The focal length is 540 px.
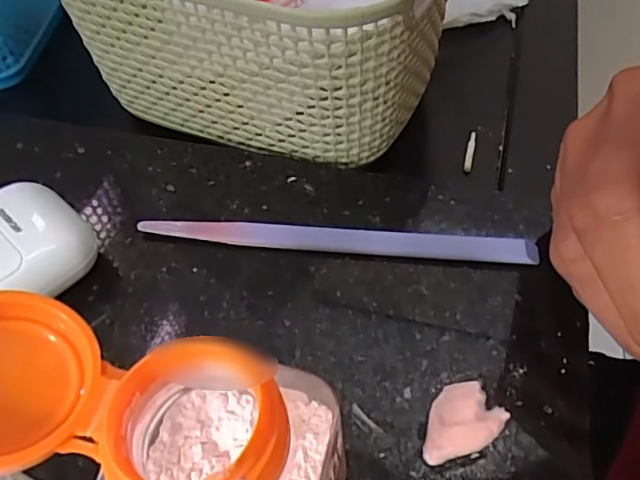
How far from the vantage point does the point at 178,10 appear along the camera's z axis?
199 mm

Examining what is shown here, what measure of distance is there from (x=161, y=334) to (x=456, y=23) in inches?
9.56

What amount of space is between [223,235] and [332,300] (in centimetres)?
4.7

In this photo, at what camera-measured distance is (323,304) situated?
17.8 cm

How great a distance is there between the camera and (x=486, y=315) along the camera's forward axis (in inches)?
6.71

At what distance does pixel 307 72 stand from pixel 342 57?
0.049 ft

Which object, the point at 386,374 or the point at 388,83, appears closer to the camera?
the point at 386,374

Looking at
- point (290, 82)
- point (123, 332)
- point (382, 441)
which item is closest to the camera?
point (382, 441)

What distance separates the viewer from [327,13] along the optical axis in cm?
17.2

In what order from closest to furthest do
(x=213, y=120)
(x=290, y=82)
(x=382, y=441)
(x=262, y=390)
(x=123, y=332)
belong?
1. (x=262, y=390)
2. (x=382, y=441)
3. (x=123, y=332)
4. (x=290, y=82)
5. (x=213, y=120)

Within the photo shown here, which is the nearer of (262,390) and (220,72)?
(262,390)

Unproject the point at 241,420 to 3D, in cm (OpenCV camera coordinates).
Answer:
(-1.8, 4.2, 12.5)

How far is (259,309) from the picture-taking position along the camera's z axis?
0.585 ft

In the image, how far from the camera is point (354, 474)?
14.3cm

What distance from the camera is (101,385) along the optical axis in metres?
0.094

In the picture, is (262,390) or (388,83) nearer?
(262,390)

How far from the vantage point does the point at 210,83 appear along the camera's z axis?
22.3 centimetres

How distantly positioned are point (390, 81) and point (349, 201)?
0.158ft

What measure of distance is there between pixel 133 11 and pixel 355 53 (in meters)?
0.092

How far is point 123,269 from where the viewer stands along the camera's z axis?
0.194m

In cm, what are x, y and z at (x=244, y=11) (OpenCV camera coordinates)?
(-2.6, -7.8, 18.5)

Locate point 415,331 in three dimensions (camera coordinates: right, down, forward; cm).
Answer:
(3.0, 2.9, 16.9)

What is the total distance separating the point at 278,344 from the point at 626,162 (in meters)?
0.109
